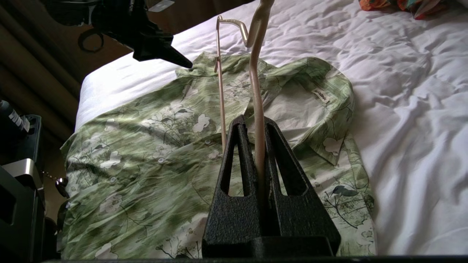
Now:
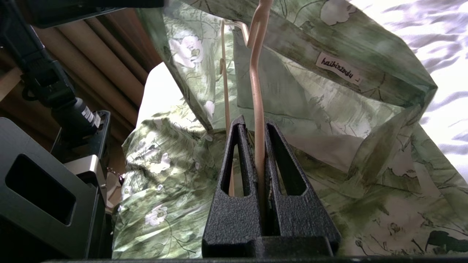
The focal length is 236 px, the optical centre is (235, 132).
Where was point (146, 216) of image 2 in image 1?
[101, 205]
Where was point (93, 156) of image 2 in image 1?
[28, 160]
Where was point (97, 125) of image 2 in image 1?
[27, 130]
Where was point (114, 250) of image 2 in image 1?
[68, 242]
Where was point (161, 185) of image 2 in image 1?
[115, 178]
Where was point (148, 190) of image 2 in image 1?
[100, 183]
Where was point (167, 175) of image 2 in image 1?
[119, 169]
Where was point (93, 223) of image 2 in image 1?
[34, 224]
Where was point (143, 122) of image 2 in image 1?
[86, 124]
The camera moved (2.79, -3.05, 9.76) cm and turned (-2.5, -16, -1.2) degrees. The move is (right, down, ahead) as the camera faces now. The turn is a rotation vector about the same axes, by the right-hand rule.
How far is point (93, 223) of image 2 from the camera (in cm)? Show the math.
In image 1: (34, 224)
Lens distortion: small
With the camera's turn undone = (34, 224) rotated by (2.5, 16, 1.2) degrees = (128, 196)
Parallax in x = 128 - 93 = 35 px
Pixels from centre = 128 - 235 = -107 px
Depth = (focal length · move right - pixels from centre · move ahead) / parallax = (236 · 2.79 - (-107) · 9.76) / 35 = (658.44 - (-1044.32)) / 35 = 1702.76 / 35 = 48.7 cm
